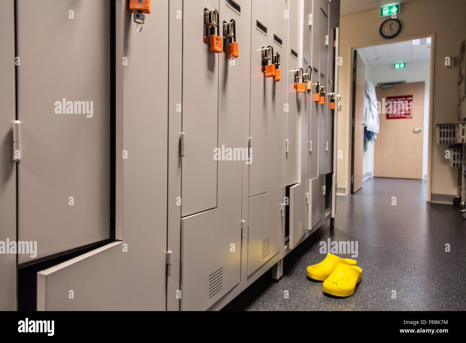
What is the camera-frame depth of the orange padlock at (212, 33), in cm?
112.0
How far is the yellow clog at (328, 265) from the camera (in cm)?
191.8
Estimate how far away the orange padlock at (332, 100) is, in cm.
308.4
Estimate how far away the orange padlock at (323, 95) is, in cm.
268.8
